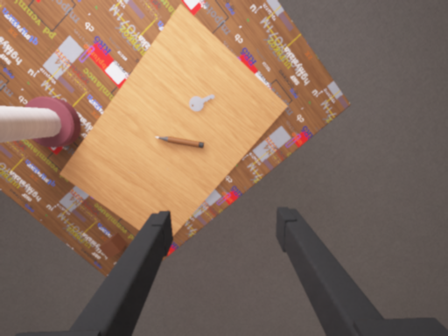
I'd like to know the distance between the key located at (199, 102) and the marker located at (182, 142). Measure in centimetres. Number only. 7.9
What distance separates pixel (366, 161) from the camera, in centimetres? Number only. 119.2
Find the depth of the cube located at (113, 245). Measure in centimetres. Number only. 42.0
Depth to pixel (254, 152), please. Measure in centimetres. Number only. 41.6
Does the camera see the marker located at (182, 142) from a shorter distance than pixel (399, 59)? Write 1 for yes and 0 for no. 1
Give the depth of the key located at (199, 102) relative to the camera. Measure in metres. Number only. 0.386
